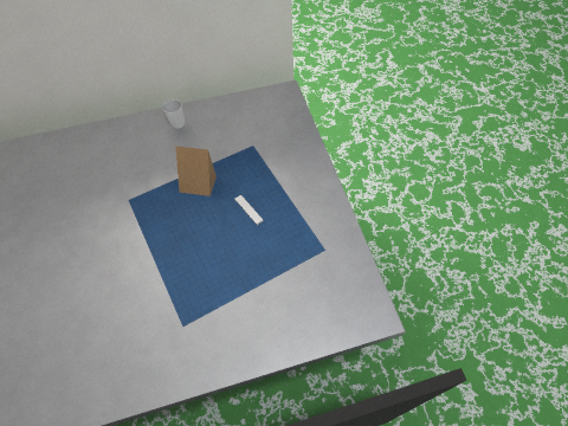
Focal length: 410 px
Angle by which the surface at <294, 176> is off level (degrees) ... 0
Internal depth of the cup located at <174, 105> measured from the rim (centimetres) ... 6.7
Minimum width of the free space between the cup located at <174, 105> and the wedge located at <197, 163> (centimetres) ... 16.5
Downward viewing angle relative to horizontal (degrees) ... 58
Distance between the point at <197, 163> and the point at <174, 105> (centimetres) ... 26.0
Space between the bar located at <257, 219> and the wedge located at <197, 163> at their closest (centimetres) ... 6.8
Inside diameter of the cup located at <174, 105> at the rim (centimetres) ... 5.1
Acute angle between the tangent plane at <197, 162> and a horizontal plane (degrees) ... 60
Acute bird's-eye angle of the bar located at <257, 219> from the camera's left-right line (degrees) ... 53
